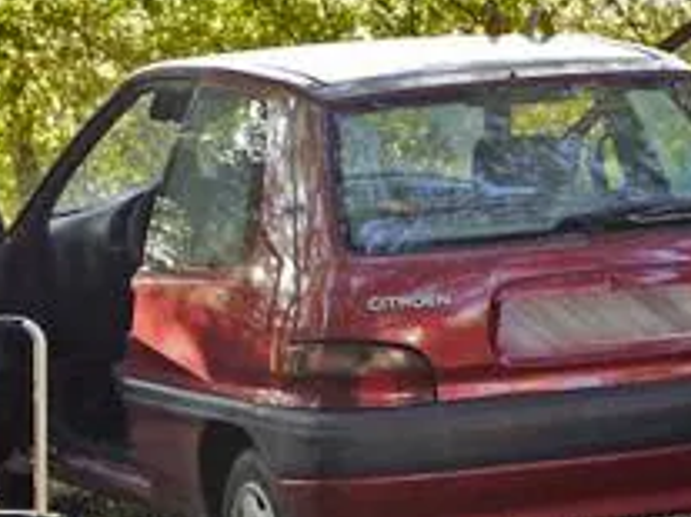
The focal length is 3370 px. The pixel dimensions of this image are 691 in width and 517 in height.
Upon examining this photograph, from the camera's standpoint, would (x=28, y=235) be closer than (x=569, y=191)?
No

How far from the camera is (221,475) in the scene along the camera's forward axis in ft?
29.4

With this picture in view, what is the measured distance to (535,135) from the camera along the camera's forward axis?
346 inches

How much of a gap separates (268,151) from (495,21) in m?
0.90

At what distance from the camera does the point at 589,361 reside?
332 inches

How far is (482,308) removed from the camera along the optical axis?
8350 millimetres

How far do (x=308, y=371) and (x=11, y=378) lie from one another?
5.45ft

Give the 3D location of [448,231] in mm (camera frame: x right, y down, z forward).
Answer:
(261, -67, 8520)

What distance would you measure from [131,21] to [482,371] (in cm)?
1239

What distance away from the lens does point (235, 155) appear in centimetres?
921

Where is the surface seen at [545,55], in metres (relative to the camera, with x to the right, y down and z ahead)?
(0.54, -0.55, 9.17)

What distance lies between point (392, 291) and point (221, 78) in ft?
4.52

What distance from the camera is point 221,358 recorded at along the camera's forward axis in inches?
346

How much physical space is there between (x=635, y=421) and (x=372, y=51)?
61.5 inches

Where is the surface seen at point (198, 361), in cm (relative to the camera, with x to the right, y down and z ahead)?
(-39, 27, 893)

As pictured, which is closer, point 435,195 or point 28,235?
point 435,195

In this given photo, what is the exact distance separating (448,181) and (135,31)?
12.0 meters

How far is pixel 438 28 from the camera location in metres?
19.6

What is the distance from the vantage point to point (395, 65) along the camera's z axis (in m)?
9.06

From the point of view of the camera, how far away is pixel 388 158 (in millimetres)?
8689
